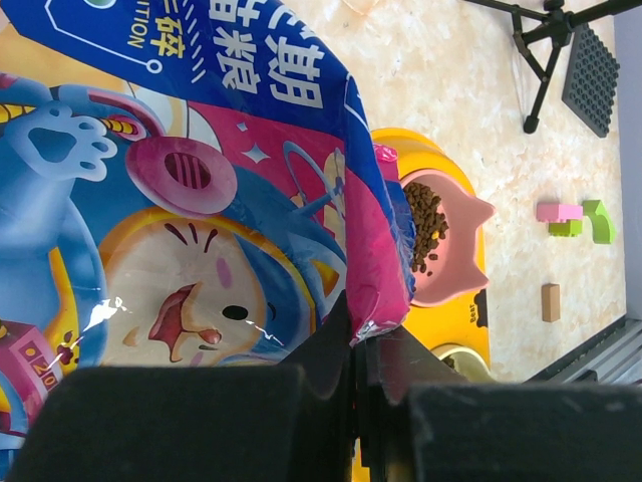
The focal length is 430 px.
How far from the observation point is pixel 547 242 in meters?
0.580

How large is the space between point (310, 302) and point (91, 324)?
80mm

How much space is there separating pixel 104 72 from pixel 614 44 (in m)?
0.803

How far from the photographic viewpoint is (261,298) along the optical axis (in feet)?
0.564

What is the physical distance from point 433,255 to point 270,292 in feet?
0.972

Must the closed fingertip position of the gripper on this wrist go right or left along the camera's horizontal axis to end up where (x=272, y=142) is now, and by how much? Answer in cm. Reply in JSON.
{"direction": "left", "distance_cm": 3.3}

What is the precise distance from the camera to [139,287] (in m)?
0.172

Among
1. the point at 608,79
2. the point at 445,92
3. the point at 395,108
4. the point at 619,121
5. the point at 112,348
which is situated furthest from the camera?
the point at 619,121

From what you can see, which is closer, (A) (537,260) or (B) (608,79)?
(A) (537,260)

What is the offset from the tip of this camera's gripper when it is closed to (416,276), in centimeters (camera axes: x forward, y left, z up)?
(27.6, -8.1, -1.6)

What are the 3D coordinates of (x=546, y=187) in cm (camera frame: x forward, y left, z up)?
(57.2, -31.2, 7.5)

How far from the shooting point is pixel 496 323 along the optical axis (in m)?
0.525

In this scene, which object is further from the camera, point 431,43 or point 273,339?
point 431,43

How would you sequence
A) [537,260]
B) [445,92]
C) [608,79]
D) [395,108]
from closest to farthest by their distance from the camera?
[395,108]
[445,92]
[537,260]
[608,79]

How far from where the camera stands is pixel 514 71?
0.525 metres

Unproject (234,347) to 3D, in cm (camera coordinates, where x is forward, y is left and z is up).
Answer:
(17.2, 3.3, -4.1)

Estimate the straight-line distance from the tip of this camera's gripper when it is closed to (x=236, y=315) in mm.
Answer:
54

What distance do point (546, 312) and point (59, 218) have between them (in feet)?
1.936

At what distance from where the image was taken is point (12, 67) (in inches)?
6.53

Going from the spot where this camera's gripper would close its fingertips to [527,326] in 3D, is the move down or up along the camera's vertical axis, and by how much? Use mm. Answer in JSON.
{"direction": "down", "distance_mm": 97}

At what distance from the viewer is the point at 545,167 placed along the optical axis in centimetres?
57.1

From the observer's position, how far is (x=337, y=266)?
0.160 meters

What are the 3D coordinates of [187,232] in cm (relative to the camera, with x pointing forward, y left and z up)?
(17.6, 5.2, 0.3)

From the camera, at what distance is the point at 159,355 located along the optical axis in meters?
0.172

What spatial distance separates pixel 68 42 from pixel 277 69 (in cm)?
8.1

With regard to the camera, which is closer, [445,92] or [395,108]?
[395,108]

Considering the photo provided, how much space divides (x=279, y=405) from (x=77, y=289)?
0.158 meters
